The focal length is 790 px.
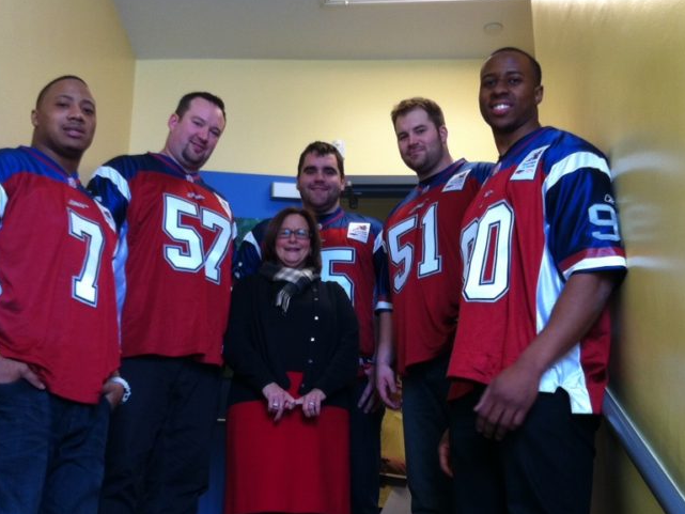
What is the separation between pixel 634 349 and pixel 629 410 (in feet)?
0.48

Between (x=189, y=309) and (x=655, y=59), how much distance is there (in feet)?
4.85

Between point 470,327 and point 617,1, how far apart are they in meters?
0.90

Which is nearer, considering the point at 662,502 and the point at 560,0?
the point at 662,502

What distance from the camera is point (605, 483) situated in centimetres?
202

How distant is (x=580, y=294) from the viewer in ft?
5.83

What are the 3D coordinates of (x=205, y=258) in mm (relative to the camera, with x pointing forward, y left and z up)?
(2585, 453, -3)

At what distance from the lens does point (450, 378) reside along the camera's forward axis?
2.12m

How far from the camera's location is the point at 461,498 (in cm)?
191

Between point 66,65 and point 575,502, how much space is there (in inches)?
111

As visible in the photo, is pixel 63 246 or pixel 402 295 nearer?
pixel 63 246

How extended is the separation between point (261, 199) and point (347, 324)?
2.13m

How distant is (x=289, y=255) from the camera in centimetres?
270

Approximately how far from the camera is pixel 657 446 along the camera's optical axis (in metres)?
1.66

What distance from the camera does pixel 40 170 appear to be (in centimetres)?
214

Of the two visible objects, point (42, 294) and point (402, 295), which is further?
point (402, 295)

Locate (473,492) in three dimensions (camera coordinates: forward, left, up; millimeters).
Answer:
(1890, -312, -561)

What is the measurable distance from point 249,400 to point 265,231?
695 millimetres

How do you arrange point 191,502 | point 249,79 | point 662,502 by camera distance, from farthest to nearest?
point 249,79 > point 191,502 > point 662,502

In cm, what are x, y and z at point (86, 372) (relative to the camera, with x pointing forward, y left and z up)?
(198, 65, -29)

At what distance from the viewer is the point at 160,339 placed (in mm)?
2351

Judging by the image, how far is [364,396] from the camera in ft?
8.82

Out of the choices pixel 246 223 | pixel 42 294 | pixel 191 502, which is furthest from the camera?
pixel 246 223
